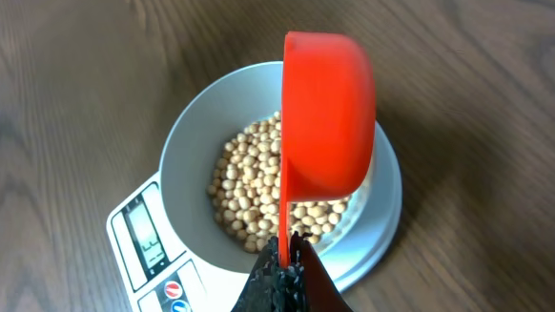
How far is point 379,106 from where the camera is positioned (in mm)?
246

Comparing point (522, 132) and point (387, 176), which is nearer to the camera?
point (387, 176)

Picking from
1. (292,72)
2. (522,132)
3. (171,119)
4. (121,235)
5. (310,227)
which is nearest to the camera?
(292,72)

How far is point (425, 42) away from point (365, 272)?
19.2 cm

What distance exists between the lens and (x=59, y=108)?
0.355m

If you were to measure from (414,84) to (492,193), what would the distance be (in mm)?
98

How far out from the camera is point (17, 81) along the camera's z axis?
398 mm

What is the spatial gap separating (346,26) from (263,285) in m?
0.268

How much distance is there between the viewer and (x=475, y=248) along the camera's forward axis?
0.193 meters

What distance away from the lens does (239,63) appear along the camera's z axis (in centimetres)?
30.2

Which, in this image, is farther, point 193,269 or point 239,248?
point 193,269

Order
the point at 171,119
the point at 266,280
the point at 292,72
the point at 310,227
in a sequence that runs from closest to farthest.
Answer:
1. the point at 266,280
2. the point at 292,72
3. the point at 310,227
4. the point at 171,119

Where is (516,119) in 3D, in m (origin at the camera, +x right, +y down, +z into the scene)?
(0.167, -0.025, 0.214)

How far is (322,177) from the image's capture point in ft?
0.318

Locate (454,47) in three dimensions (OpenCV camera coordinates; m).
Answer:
(0.143, -0.088, 0.248)

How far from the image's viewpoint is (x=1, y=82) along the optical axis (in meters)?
0.408

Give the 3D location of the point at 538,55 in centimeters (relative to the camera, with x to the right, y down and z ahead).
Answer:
(19.3, -7.4, 22.6)

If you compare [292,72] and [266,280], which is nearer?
[266,280]

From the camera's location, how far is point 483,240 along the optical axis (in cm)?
19.3

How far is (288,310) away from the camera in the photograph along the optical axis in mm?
63

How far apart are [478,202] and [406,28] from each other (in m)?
0.157

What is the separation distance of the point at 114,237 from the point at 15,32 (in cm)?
39.4

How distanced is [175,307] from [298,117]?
0.185 meters
